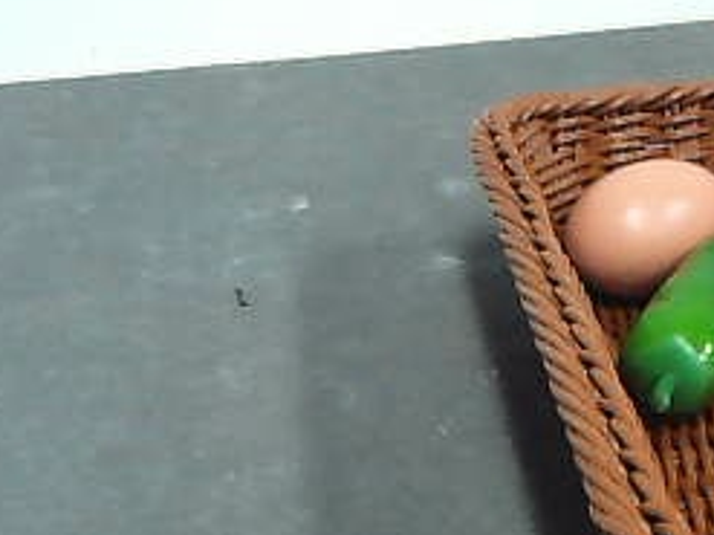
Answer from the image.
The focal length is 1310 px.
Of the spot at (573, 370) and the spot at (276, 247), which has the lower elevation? The spot at (276, 247)
